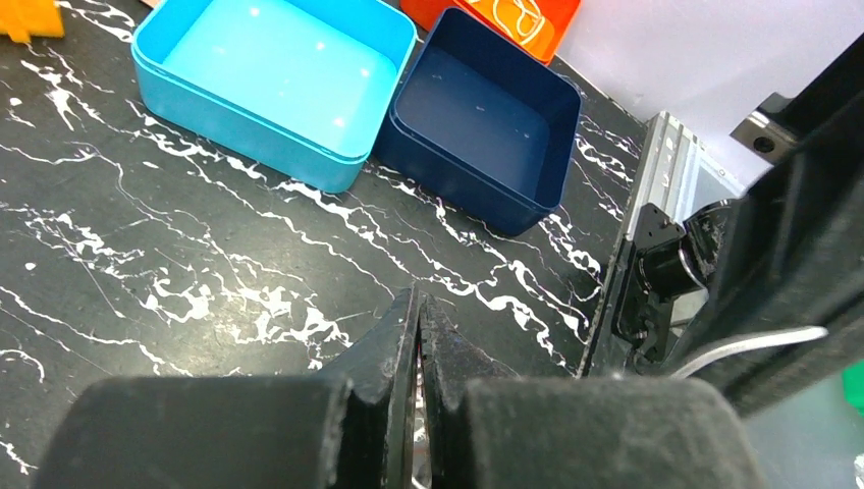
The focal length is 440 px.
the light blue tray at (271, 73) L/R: left
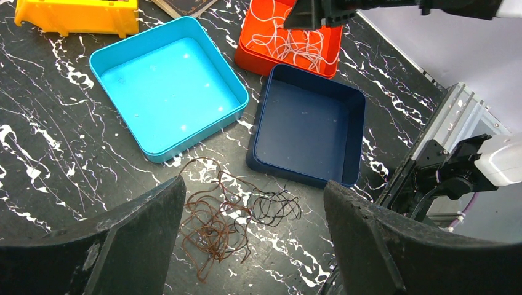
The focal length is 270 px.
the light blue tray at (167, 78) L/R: left
